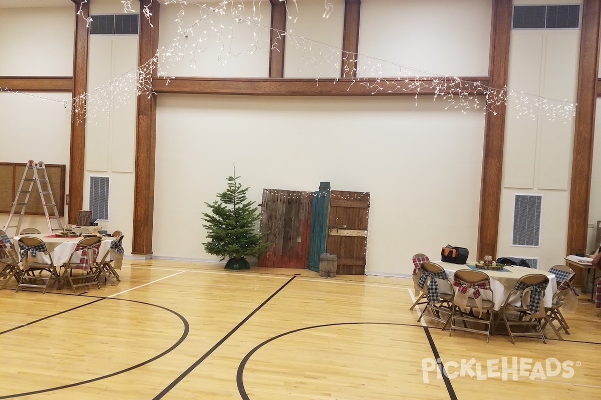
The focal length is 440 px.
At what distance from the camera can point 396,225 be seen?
967cm

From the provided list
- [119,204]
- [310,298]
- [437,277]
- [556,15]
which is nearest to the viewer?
[437,277]

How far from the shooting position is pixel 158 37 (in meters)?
10.4

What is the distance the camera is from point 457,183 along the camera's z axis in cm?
945

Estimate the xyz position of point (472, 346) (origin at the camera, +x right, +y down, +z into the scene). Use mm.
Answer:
(1951, 1672, 4969)

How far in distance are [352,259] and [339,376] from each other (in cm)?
557

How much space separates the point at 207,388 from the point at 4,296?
14.8 feet

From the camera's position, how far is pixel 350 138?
989cm

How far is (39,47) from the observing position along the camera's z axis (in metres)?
10.9

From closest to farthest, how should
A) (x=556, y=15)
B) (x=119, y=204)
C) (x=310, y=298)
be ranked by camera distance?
(x=310, y=298) → (x=556, y=15) → (x=119, y=204)

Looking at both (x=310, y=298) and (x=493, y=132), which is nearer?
(x=310, y=298)

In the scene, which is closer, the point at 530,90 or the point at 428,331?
the point at 428,331

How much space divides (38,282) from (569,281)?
8091 mm

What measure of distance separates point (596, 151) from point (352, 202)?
4993 mm

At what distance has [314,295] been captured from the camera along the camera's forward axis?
7.28 meters

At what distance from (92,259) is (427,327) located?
5.22 metres

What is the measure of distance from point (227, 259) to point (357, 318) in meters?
5.08

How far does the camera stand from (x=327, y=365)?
165 inches

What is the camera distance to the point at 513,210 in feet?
29.5

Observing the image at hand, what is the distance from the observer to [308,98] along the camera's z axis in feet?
32.9

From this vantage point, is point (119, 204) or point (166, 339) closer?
point (166, 339)

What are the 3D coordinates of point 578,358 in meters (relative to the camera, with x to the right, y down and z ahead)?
(3.02, 1.72, 4.75)

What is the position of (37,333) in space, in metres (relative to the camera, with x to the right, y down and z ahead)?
(-2.87, 1.46, 4.77)
